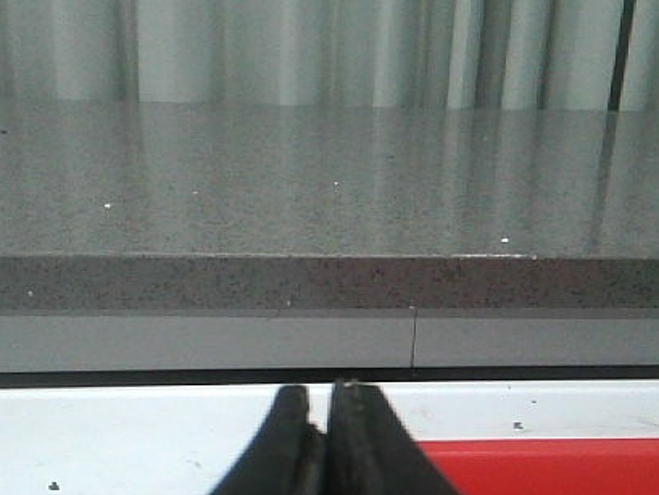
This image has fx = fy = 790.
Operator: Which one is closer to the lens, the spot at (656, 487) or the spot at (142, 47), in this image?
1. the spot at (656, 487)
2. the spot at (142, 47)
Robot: 1. the spot at (656, 487)
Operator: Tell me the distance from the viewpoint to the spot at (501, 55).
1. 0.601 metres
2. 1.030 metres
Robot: 2. 1.030 metres
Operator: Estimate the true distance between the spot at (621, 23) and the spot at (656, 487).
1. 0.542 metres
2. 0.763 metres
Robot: 2. 0.763 metres
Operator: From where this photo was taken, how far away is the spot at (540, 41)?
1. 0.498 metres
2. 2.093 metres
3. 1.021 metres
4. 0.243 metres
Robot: 3. 1.021 metres
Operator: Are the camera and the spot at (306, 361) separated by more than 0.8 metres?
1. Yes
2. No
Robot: 2. No
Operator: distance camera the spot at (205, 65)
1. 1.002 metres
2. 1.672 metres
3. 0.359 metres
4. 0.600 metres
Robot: 1. 1.002 metres
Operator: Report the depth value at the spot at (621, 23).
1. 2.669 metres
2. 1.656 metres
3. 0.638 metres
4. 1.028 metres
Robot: 4. 1.028 metres
